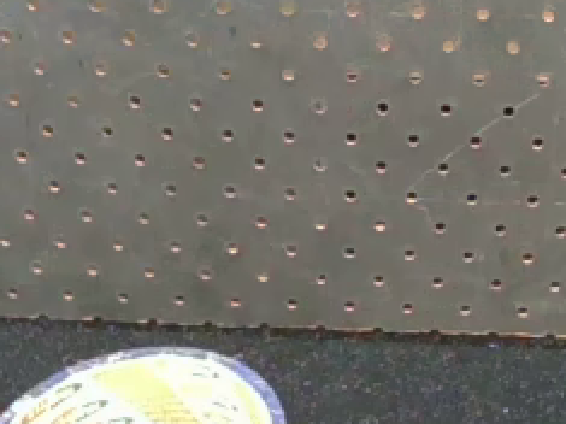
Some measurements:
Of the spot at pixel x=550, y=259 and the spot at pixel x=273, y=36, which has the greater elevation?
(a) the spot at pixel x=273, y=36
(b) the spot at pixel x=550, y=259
(a) the spot at pixel x=273, y=36
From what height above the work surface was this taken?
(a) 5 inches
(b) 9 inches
(b) 9 inches
